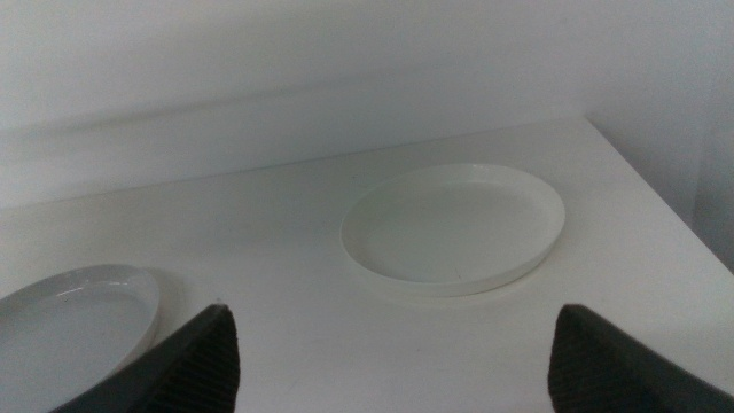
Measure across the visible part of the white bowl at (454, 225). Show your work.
Real size ~ 18.0 cm
Edges: (341, 230), (561, 230)
Size in the image = 561 - 341 = 220 px
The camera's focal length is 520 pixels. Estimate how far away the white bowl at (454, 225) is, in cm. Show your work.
Depth = focal length * real size / size in the image = 520 * 18.0 / 220 = 42.5 cm
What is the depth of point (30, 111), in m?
0.612
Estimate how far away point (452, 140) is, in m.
0.617
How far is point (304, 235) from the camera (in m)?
0.493
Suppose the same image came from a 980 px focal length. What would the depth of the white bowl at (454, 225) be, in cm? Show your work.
Depth = focal length * real size / size in the image = 980 * 18.0 / 220 = 80.2 cm
